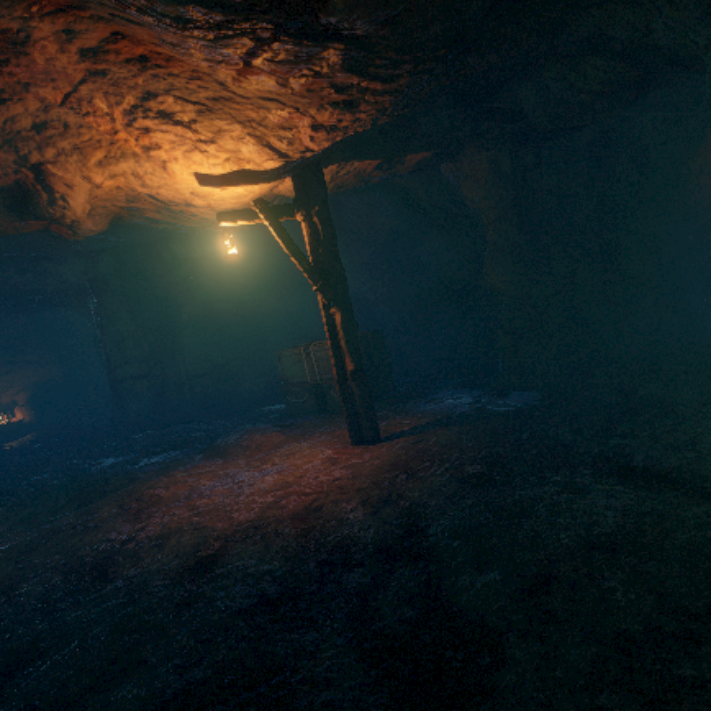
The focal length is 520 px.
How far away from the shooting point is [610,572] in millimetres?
3755

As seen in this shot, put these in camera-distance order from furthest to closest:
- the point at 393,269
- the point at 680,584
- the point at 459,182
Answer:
1. the point at 393,269
2. the point at 459,182
3. the point at 680,584

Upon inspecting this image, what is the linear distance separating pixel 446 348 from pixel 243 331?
683 cm

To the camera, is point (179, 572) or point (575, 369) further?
point (575, 369)

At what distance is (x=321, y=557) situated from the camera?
541cm

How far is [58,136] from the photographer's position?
7.53 metres

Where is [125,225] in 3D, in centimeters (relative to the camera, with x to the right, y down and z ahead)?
(-505, -281, 1283)

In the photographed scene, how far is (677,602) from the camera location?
3274mm

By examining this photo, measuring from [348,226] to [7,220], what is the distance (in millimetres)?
7916

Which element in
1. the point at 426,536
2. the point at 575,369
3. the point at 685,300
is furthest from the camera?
the point at 685,300

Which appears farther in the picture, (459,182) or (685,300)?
(685,300)

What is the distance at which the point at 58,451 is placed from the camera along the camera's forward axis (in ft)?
53.3

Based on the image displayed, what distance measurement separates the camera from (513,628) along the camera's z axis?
11.2 feet

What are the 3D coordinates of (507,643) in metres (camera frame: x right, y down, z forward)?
(1.04, 1.98, 3.32)

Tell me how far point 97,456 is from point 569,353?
11875mm

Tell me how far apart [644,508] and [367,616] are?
8.99 feet

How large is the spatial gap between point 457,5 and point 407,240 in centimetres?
997

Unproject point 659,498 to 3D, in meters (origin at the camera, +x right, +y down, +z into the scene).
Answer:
(2.92, 1.38, 4.62)

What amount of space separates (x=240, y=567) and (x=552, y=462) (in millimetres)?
3892

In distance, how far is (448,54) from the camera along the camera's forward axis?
5.82m

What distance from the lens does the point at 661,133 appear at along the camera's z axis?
10.6 m

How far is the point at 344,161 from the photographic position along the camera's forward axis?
9.46 metres

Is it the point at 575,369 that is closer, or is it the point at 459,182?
the point at 575,369
